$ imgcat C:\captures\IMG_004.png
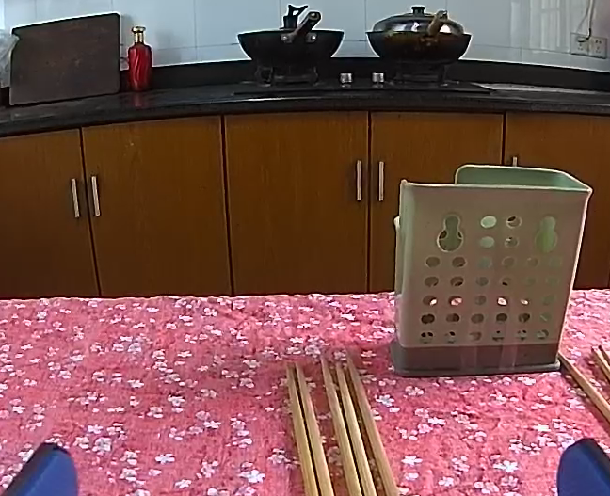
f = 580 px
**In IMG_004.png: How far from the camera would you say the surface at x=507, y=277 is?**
It's roughly 1.2 feet from the lens.

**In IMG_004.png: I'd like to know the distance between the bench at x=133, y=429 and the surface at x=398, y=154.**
Somewhere around 4.1 feet.

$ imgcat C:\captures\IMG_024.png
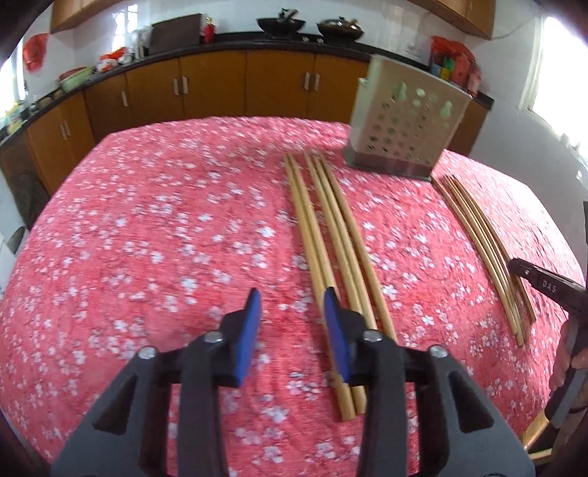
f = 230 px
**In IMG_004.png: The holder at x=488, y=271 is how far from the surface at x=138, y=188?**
~4.0 feet

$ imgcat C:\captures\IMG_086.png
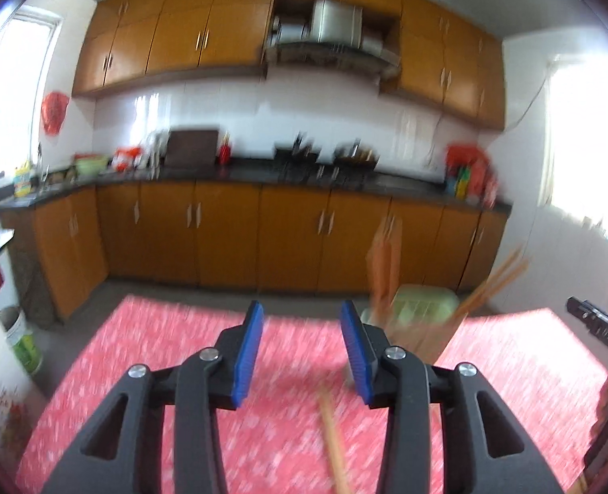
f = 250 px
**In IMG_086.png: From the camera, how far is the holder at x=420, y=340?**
About 0.9 feet.

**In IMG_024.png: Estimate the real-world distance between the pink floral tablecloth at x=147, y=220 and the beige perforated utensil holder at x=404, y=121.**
approx 0.9 feet

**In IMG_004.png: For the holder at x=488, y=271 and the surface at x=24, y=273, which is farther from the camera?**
The surface at x=24, y=273, I'd say.

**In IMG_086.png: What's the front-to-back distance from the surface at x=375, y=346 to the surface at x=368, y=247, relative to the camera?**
My estimate is 4.6 feet.

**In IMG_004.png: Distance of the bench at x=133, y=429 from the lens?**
It's roughly 1.1 feet from the lens.

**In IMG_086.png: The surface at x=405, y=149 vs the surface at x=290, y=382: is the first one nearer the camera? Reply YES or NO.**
NO

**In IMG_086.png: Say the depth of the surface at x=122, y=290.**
Roughly 4.3 feet from the viewpoint.

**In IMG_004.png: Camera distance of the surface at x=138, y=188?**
It's 4.8 feet away.

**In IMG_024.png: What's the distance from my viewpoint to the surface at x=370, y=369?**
Looks like 0.2 feet.

